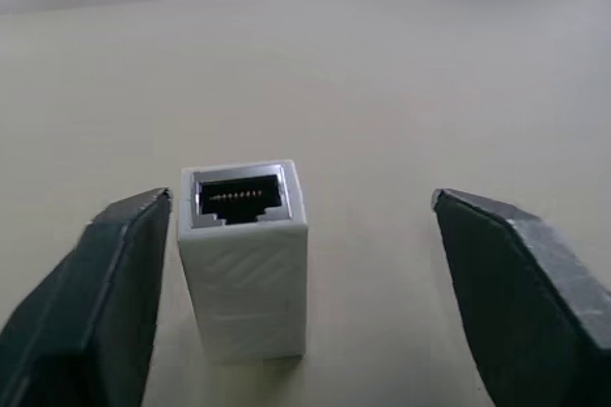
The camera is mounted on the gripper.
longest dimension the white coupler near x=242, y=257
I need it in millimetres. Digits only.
39

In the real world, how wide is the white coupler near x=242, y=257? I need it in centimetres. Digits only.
2.2

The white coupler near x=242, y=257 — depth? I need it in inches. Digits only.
3.6

